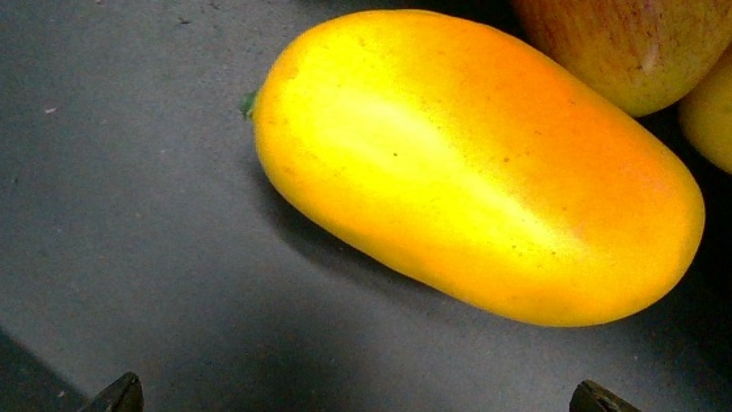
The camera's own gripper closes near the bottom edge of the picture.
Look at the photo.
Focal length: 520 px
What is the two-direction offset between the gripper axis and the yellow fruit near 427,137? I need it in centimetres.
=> right 1.5 centimetres, up 4.1 centimetres
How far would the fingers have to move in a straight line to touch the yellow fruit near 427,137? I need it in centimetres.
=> roughly 5.4 centimetres
